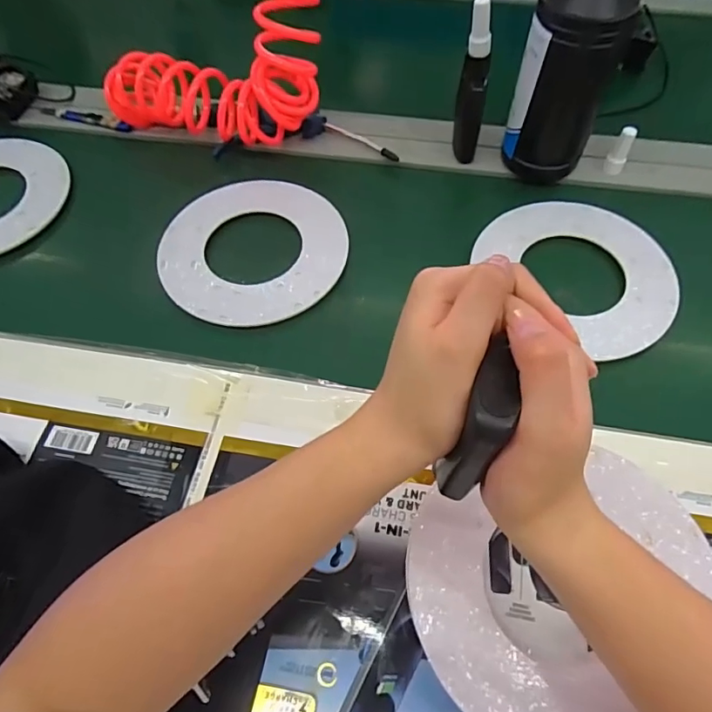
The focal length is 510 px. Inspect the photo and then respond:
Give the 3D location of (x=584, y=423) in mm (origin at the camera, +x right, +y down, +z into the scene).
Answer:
(97, 29, 214)

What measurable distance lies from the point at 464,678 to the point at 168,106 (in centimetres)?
61.7

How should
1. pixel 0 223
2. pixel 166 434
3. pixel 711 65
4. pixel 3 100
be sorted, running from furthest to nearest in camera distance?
1. pixel 711 65
2. pixel 3 100
3. pixel 0 223
4. pixel 166 434

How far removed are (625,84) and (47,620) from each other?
33.51 inches

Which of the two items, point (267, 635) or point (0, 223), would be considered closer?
point (267, 635)

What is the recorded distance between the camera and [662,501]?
0.34 meters

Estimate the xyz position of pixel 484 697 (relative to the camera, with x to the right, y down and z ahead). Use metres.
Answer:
(0.075, 0.199, 0.288)

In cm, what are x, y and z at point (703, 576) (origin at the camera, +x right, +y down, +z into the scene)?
(22.0, 13.9, 31.5)

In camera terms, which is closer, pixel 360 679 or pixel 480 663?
pixel 480 663

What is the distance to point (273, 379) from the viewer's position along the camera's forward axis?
0.45 metres

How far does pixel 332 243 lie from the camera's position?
0.53 metres

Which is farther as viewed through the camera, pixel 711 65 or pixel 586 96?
pixel 711 65

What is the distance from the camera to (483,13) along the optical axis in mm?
474

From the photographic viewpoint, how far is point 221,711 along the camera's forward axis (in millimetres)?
329

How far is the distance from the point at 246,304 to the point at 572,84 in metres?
0.37

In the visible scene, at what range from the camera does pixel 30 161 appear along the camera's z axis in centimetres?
59.3

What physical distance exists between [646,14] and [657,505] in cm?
68.6

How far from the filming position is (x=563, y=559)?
22.2 centimetres

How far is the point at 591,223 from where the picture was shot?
528mm

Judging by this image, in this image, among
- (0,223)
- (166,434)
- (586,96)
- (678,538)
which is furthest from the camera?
(0,223)

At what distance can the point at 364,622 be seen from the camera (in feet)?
1.16

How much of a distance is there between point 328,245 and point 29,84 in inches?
18.02

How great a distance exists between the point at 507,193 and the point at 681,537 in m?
0.40
